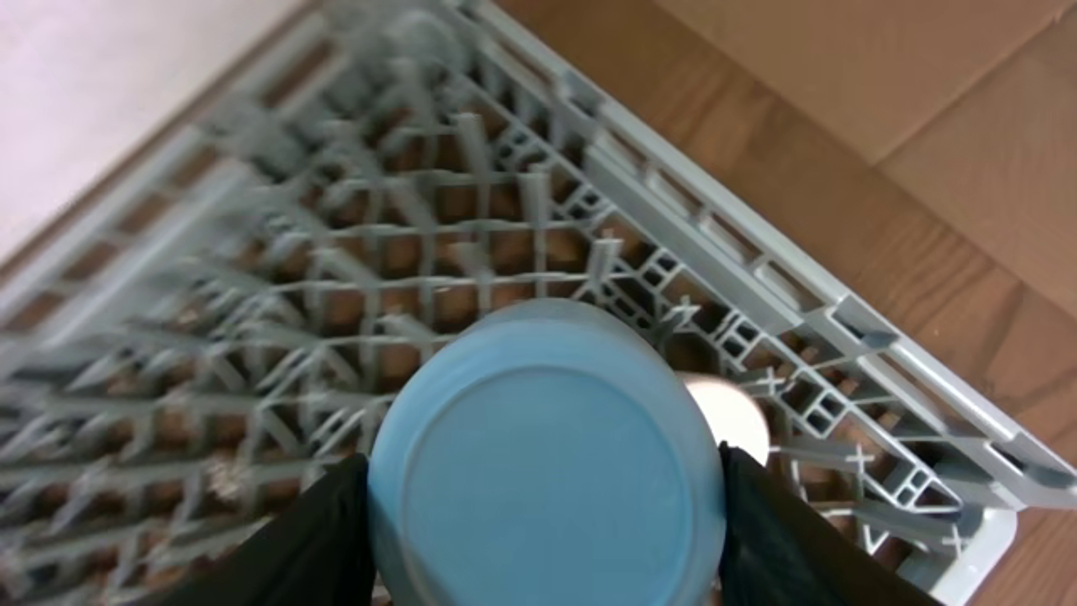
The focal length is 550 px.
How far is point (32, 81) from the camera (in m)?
0.32
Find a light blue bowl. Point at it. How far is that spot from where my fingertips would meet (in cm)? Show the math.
Where the fingertips would meet: pixel (532, 501), depth: about 9.5 cm
Light blue bowl: pixel (547, 497), depth: about 8.1 cm
Forward = object depth - fingertip depth = 8.1 - 9.5 = -1.4 cm
Right of the fingertips: about 0.2 cm
Down from the fingertips: about -0.6 cm
Straight-line distance = sqrt(forward^2 + right^2 + down^2) = sqrt((-1.4)^2 + 0.2^2 + (-0.6)^2) = 1.5 cm
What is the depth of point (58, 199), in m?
0.38
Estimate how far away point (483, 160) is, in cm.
36.3
